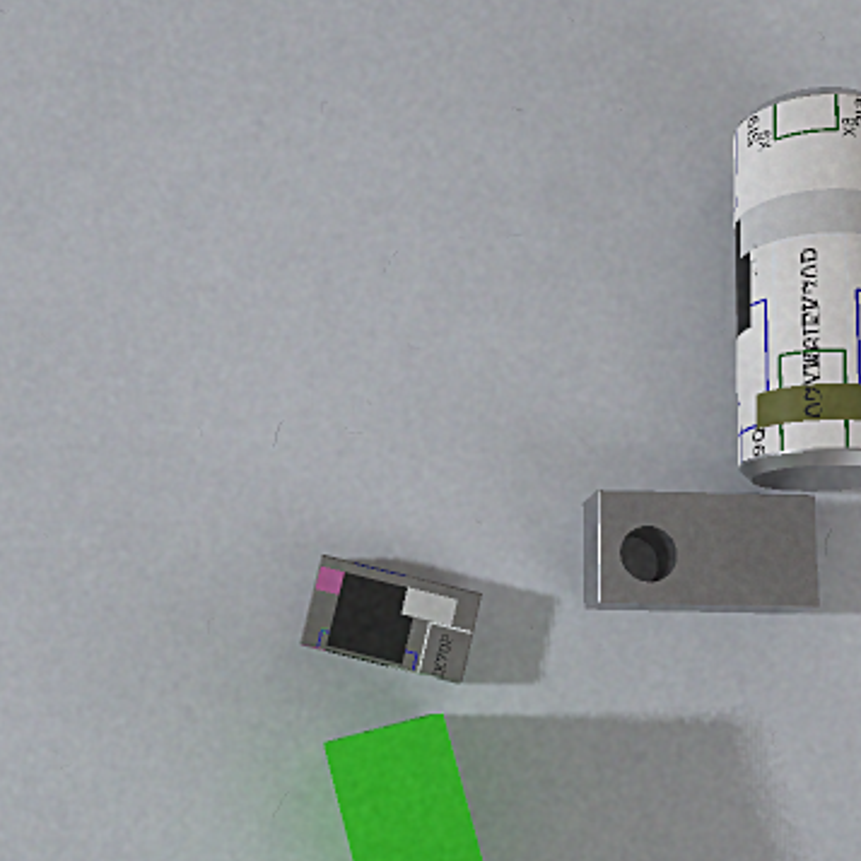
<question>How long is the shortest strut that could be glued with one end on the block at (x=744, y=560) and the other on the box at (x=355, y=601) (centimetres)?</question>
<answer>3.9</answer>
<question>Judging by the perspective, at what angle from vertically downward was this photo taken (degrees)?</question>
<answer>15</answer>
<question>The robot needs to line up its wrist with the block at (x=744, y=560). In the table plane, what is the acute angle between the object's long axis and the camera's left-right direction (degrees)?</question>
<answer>0</answer>
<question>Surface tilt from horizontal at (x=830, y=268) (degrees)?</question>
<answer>11</answer>
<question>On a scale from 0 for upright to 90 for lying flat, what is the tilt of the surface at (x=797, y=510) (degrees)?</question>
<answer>90</answer>
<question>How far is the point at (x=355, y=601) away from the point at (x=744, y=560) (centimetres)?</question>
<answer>13.4</answer>
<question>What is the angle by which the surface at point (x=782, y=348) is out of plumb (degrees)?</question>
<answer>44</answer>
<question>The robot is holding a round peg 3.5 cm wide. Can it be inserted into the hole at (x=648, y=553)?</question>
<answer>No</answer>
